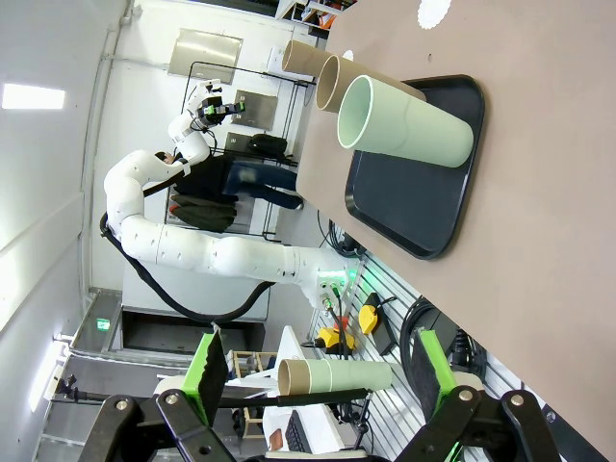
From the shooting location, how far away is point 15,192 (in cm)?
215.0

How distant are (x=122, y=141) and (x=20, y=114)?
1.93 metres

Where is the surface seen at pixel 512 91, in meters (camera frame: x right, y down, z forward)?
(0.241, -0.175, 0.341)

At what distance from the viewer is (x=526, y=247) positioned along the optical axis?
319 millimetres

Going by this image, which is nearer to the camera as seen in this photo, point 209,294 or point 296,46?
point 296,46

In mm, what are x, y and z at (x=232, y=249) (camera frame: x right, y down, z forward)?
(-199, 27, 892)

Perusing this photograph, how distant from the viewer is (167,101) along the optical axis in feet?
12.78

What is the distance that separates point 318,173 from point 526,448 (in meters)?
0.90

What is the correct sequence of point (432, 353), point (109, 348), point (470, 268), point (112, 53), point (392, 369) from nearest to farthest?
point (432, 353) < point (470, 268) < point (392, 369) < point (112, 53) < point (109, 348)

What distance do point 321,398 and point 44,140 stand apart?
3.38 m

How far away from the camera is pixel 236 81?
13.079 ft

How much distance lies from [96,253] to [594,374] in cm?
514.8

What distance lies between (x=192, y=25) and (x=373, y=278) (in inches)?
168.39

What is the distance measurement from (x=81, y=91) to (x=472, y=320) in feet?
13.83

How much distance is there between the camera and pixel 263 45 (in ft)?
12.97

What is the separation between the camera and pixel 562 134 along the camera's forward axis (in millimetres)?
277

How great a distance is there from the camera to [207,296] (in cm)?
458.6

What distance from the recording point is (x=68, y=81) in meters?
2.71

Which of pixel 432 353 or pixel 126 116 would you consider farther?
pixel 126 116

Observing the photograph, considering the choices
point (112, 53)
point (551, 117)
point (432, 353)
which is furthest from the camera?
point (112, 53)

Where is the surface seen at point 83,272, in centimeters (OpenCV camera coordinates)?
(-309.0, 45.8, 408.6)

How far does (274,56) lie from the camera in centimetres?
402.1

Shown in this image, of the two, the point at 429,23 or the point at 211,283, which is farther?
the point at 211,283
